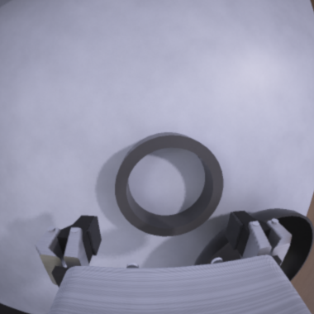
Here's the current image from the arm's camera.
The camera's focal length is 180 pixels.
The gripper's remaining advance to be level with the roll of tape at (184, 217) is 5.8 cm.
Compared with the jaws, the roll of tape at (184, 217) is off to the right.
